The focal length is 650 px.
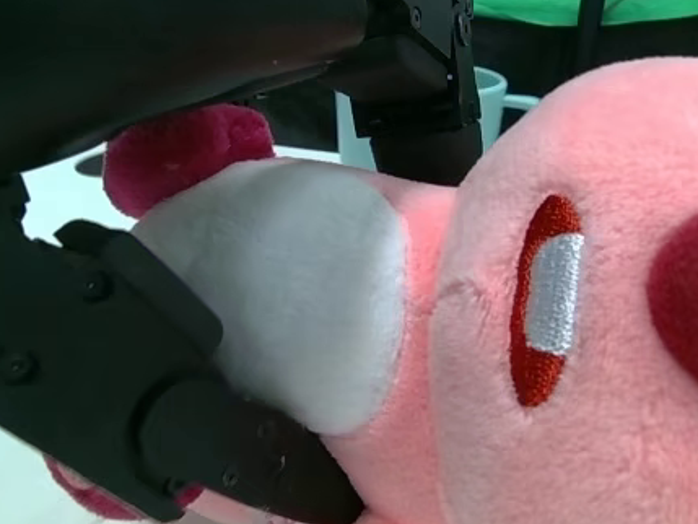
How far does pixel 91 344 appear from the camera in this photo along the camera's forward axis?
8.4 cm

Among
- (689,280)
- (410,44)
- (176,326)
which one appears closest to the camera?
(689,280)

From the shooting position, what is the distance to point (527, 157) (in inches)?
3.54

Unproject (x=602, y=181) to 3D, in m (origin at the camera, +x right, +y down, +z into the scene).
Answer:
(0.033, -0.010, 0.081)

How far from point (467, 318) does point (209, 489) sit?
1.72 inches

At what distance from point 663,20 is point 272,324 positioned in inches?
26.29

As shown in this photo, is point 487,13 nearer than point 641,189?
No

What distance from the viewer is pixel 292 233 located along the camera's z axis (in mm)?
106

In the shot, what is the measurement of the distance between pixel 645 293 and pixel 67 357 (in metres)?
0.07

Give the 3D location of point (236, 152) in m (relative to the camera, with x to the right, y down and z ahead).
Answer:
(-0.022, -0.022, 0.128)

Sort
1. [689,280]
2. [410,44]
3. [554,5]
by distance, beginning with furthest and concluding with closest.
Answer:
[554,5], [410,44], [689,280]

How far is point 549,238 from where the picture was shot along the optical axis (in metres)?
0.08

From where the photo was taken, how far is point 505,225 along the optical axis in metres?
0.09

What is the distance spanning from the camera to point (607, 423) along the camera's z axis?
0.07 metres

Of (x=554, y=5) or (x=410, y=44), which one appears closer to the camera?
(x=410, y=44)

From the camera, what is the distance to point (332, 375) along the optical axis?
3.88 inches

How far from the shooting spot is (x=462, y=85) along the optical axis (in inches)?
5.76

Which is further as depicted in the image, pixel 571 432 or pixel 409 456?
pixel 409 456

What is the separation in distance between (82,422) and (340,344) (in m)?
0.04

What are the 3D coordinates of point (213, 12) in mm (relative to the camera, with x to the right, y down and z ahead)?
(-15, -27, 69)

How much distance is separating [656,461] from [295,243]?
60mm

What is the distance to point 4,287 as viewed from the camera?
76mm
